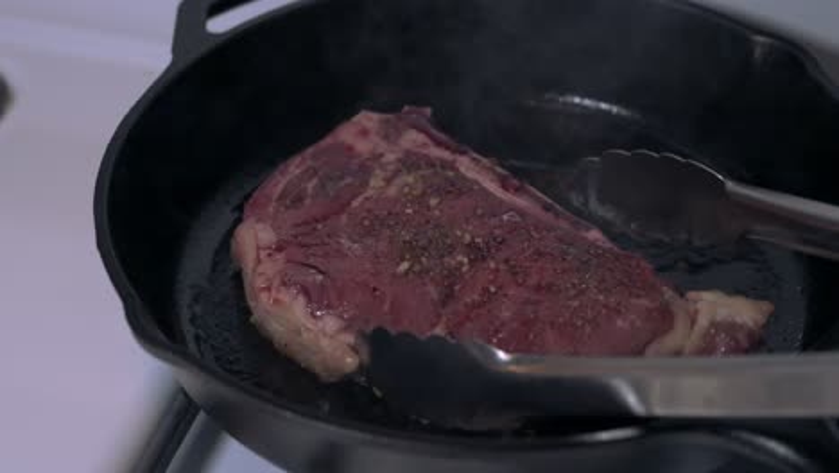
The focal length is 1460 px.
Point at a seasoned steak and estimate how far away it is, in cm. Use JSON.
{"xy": [449, 258], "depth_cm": 57.5}
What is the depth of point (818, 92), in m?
0.627
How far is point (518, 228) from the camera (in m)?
0.587
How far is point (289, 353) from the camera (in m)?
0.575
